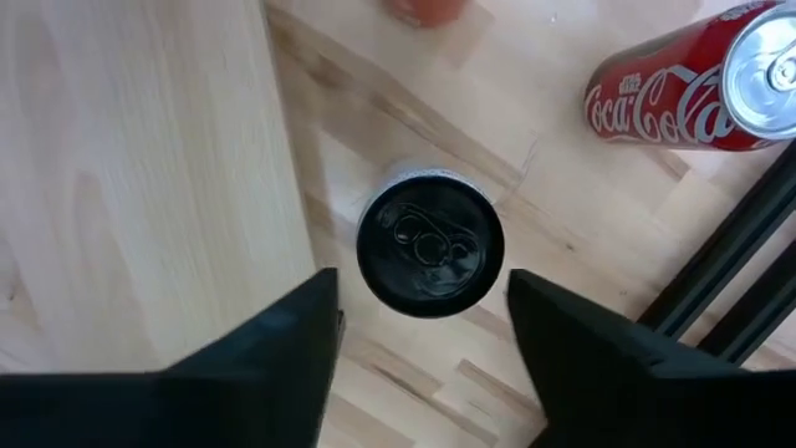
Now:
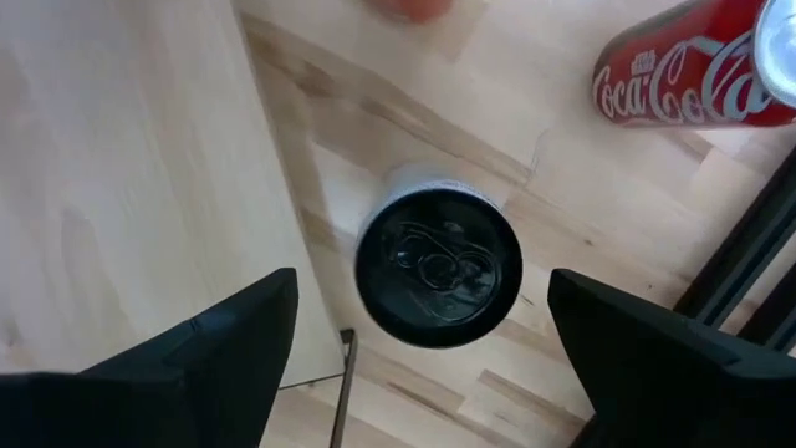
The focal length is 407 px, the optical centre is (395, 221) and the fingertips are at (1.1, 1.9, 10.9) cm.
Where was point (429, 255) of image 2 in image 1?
[424, 234]
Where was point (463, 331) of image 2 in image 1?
[446, 306]
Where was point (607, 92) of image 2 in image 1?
[597, 108]
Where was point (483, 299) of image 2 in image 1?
[466, 278]
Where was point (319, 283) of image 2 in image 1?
[316, 265]
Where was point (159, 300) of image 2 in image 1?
[165, 271]
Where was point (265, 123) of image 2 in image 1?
[279, 107]
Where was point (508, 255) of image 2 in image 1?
[492, 240]
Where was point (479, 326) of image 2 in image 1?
[461, 303]
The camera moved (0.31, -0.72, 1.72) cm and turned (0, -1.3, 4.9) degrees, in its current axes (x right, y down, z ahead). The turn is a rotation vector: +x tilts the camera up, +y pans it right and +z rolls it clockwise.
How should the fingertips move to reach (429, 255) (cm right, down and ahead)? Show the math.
Same point in image 1: (424, 234)
Lens distortion: small
Without the rotation = (424, 234) rotated by (0, 1.3, -4.9) degrees = (434, 231)
Parallax in y = 231 − 255 = -24 px
Pixels from centre = 231 − 221 = 10 px
Depth = (focal length × move down − pixels from centre × move ahead) / parallax = (407 × (-0.72) − 10 × 1.72) / (-24) = (-293.04 − 17.2) / (-24) = -310.24 / (-24) = 12.9 cm
Right of the camera = (x − centre x) × depth / focal length = (429 − 395) × 12.9 / 407 = 1.1 cm
Down from the camera = (y − centre y) × depth / focal length = (255 − 221) × 12.9 / 407 = 1.1 cm
From the fingertips = (right, down, depth) − fingertips = (1.1, 1.1, 12.9) − (1.1, 1.9, 10.9) = (0.0, -0.8, 2.0) cm
Between the fingers? no
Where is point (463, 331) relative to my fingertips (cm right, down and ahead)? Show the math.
Same point in image 1: (446, 306)
Lens distortion: small
Without the rotation = (446, 306) rotated by (0, 1.3, -4.9) degrees = (463, 301)
Parallax in y = 301 − 331 = -30 px
Pixels from centre = 301 − 221 = 80 px
Depth = (focal length × move down − pixels from centre × move ahead) / parallax = (407 × (-0.72) − 80 × 1.72) / (-30) = (-293.04 − 137.6) / (-30) = -430.64 / (-30) = 14.4 cm
Right of the camera = (x − centre x) × depth / focal length = (463 − 395) × 14.4 / 407 = 2.4 cm
Down from the camera = (y − centre y) × depth / focal length = (331 − 221) × 14.4 / 407 = 3.9 cm
From the fingertips = (right, down, depth) − fingertips = (2.4, 3.9, 14.4) − (1.1, 1.9, 10.9) = (1.3, 2.0, 3.5) cm
Between the fingers? no
